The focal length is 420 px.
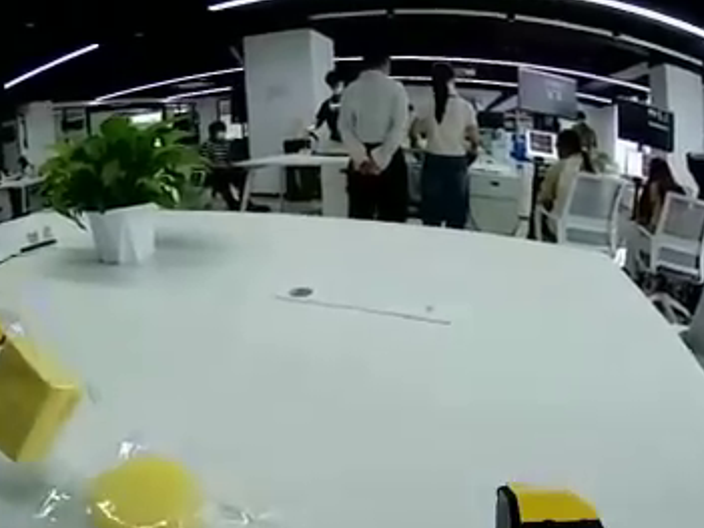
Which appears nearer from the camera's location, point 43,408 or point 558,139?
point 43,408

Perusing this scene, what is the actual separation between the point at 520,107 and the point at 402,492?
322.2cm

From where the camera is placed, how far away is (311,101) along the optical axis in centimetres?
564.0

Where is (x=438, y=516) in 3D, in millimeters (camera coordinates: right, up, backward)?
(77, -189, -281)

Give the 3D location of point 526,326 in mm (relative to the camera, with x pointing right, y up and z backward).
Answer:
(271, -86, -604)

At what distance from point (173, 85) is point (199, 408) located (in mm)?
6474

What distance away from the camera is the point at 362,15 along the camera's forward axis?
4927 mm

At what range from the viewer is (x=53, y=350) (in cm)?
46.9

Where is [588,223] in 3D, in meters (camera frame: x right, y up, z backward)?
(1.587, 0.296, -2.478)

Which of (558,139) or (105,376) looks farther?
(558,139)

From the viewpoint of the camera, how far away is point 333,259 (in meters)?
0.861

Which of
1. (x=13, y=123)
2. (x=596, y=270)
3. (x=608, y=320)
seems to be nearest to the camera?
(x=608, y=320)

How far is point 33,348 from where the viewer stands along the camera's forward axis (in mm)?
255

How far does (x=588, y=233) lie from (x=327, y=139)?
2.983m

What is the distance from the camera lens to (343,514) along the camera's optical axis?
0.918 ft

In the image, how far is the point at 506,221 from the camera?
10.070 ft

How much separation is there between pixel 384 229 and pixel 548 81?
8.707 ft

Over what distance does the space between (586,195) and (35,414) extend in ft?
9.421

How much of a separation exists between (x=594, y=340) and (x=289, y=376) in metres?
0.461

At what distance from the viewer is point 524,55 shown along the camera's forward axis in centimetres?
567.9

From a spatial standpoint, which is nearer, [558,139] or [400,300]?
[400,300]

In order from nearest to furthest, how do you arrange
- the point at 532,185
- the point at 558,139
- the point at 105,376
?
the point at 105,376 → the point at 558,139 → the point at 532,185

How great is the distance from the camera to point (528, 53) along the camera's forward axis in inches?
222.92
